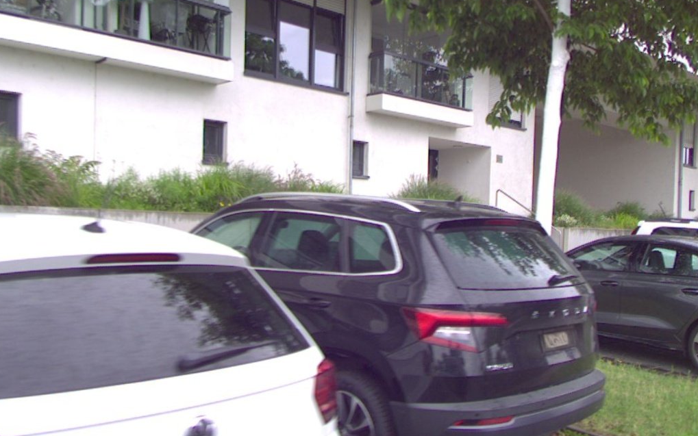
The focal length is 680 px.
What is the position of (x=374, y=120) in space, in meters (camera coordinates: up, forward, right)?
(2.28, 16.61, 0.59)

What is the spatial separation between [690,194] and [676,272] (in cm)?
2548

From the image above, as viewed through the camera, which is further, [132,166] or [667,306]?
[132,166]

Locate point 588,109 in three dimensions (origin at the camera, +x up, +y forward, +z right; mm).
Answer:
(1212, 8062, 2766)

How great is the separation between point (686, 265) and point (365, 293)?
20.4ft

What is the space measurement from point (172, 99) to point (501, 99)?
6.84 meters

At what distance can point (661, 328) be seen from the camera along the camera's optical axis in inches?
303

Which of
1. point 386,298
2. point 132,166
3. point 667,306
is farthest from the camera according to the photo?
point 132,166

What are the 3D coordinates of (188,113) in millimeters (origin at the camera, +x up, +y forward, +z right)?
(1952, 13178, -3127)

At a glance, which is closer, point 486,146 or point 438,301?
point 438,301

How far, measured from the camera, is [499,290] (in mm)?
3452

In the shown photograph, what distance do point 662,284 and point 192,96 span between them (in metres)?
9.07

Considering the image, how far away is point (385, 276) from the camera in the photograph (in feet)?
12.0

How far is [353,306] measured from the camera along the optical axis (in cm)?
354

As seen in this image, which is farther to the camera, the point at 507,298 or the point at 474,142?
the point at 474,142

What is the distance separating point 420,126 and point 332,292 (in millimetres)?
14286

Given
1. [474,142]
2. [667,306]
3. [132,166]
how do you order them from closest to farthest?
[667,306] → [132,166] → [474,142]

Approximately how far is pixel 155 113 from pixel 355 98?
5.18 meters

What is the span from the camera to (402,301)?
354cm

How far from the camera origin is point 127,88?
12339 millimetres

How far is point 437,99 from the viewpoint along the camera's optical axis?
56.9 feet

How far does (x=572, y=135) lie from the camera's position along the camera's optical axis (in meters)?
33.2

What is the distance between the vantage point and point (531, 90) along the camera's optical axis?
837 centimetres
